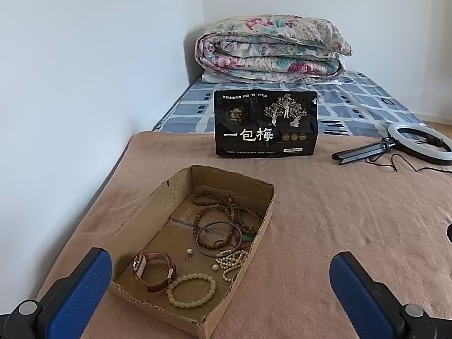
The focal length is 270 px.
the black snack bag z distance from camera - 57.7 cm
shallower of the cardboard box at (162, 224) and the floral quilt at (283, 48) - the cardboard box
true width of the black snack bag - 14.7 cm
